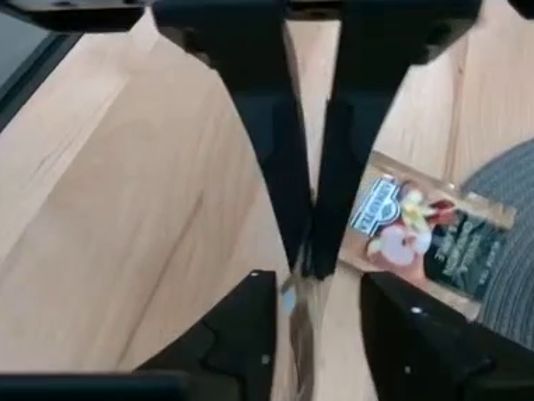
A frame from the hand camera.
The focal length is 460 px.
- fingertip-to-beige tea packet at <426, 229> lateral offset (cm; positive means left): -6.0
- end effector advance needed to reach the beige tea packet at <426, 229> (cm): 9.9
